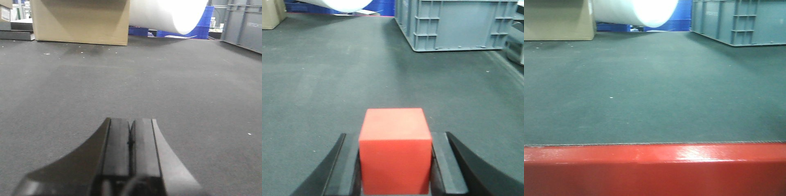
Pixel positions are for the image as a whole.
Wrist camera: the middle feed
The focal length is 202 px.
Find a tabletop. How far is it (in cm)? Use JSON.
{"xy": [324, 81], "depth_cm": 64.4}
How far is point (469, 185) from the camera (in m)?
0.077
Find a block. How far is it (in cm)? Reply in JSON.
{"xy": [395, 150], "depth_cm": 9.5}
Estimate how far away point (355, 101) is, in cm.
56.0
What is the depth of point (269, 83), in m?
0.627
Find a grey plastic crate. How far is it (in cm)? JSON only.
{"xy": [458, 24], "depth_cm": 81.6}
